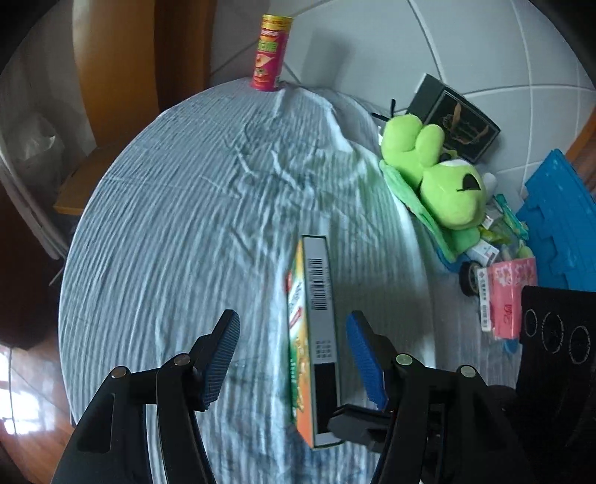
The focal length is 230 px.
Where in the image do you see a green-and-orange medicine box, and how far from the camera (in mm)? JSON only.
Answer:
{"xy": [317, 335], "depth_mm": 130}

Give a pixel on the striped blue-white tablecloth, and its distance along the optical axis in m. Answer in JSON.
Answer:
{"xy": [168, 223], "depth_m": 0.231}

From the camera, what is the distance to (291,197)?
281 millimetres

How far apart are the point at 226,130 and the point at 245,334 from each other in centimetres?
32.0

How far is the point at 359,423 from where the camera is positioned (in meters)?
0.089

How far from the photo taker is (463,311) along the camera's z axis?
0.256 meters

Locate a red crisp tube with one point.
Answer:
(270, 52)

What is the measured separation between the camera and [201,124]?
13.04 inches

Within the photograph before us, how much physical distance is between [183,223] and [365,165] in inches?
11.33

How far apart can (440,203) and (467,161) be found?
53.7 cm

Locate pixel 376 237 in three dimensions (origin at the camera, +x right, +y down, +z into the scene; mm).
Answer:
(105, -22, 280)

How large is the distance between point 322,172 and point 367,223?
0.102 meters

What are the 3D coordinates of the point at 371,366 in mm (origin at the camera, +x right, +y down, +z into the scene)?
(30, 43, 77)

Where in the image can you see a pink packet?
(509,298)

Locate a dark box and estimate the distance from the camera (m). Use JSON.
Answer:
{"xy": [458, 119], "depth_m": 0.420}

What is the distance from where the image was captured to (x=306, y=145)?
348mm

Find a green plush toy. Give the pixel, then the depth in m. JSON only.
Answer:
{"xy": [440, 175], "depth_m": 0.235}

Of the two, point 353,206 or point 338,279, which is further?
point 353,206

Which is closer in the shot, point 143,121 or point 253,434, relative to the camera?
point 253,434

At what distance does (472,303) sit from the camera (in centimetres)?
26.6

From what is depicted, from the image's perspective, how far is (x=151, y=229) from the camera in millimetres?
224

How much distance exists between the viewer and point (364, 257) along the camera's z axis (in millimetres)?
263

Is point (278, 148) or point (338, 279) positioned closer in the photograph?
point (338, 279)
